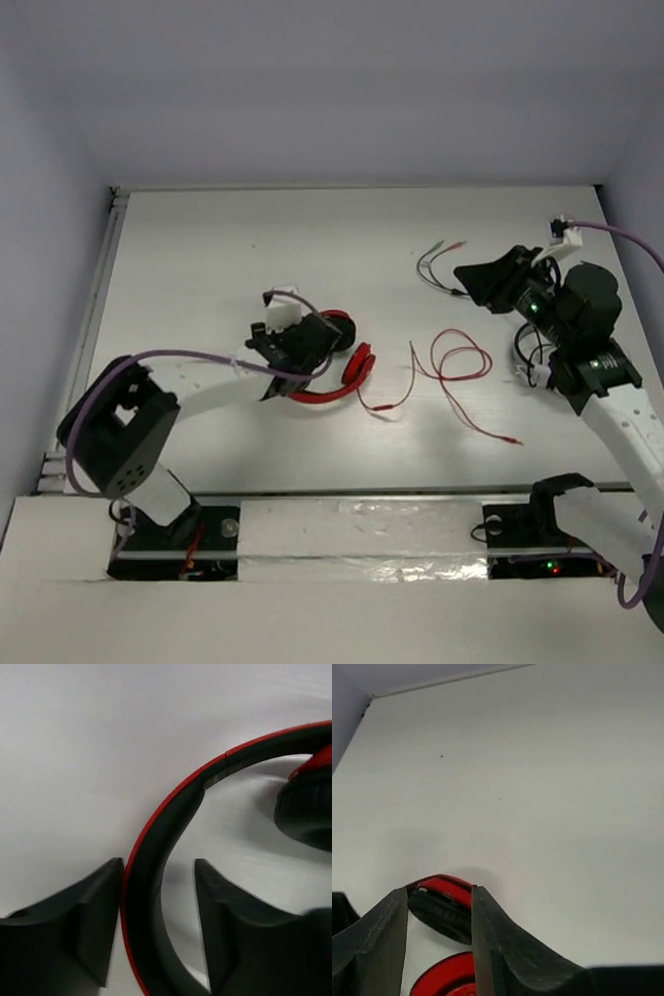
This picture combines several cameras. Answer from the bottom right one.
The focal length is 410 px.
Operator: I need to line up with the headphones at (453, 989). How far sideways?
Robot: Right by 0.6 cm.
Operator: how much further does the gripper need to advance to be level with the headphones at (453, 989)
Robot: About 6.7 cm.
